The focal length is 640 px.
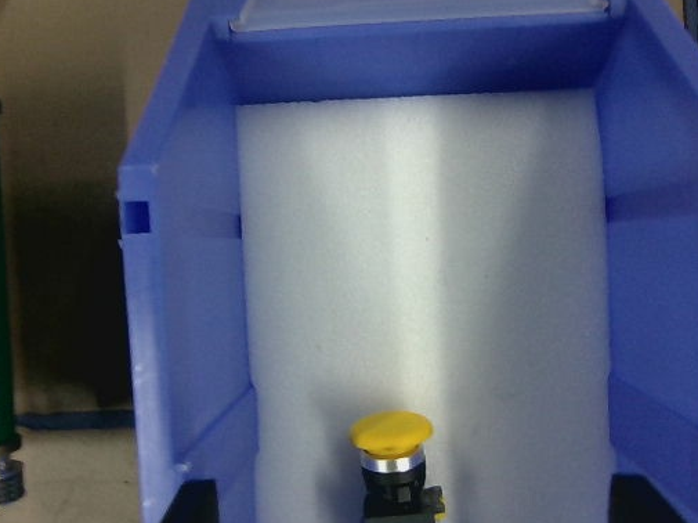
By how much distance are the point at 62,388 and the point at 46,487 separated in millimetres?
57

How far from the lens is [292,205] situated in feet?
1.020

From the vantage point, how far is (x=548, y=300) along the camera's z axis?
0.304 metres

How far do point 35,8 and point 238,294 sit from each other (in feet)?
0.655

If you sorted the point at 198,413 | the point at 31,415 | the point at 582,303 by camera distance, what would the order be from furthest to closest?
1. the point at 31,415
2. the point at 582,303
3. the point at 198,413

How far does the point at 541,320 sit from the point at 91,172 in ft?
0.812

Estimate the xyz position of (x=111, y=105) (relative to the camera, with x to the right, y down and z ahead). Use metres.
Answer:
(-0.128, -0.084, 0.350)

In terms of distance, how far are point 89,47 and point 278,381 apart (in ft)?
0.679

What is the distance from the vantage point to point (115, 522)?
1.171 ft

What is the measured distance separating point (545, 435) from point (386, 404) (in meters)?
0.077

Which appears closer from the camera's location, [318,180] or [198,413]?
[198,413]

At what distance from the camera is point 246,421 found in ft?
0.966

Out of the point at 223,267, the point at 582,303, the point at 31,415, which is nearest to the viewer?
the point at 223,267

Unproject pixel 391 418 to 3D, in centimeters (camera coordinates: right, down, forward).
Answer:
(2.0, 7.3, 29.9)

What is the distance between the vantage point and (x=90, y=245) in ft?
1.157

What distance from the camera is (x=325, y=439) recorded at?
1.028ft

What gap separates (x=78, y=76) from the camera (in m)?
0.351

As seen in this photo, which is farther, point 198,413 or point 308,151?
point 308,151

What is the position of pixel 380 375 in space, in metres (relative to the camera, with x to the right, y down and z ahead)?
(0.015, 0.055, 0.310)

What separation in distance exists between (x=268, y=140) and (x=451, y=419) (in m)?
0.161

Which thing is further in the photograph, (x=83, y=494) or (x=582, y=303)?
(x=83, y=494)

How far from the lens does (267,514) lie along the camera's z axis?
316 millimetres

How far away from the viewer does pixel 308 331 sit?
0.312 m
